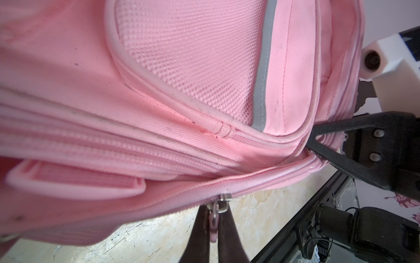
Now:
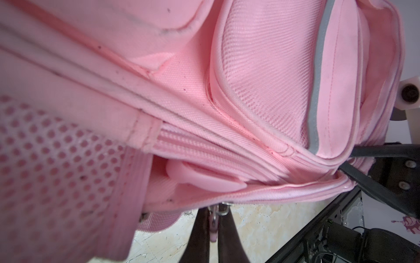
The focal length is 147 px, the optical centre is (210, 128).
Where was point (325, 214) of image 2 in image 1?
[317, 198]
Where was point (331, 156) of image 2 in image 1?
[285, 133]
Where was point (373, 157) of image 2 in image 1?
[342, 132]
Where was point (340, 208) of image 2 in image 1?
[332, 191]
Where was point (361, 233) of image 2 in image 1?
[353, 213]
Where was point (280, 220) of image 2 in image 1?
[268, 211]
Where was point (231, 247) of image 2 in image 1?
on the gripper
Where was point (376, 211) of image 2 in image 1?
[369, 189]
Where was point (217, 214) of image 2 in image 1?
on the gripper
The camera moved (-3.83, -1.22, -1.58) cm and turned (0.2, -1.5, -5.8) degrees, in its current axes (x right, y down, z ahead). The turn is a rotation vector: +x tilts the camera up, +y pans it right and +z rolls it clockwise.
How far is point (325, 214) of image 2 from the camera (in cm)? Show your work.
In image 1: (317, 198)
Lens distortion: small, but non-square pixels can throw off triangulation
Estimated depth ≈ 39.3 cm
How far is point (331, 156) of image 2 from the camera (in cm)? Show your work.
In image 1: (285, 133)
Lens distortion: small
Corrected for the turn = (285, 133) rotated by (-0.2, 1.5, 5.8) degrees = (289, 141)
Parallax in x = 289 - 331 = -42 px
Pixels from centre = 289 - 210 = 79 px
Depth = (focal length · move right - pixels from centre · move ahead) / parallax = (147 · (-3.83) - 79 · (-1.58)) / (-42) = (-563.01 - (-124.82)) / (-42) = -438.19 / (-42) = 10.4 cm
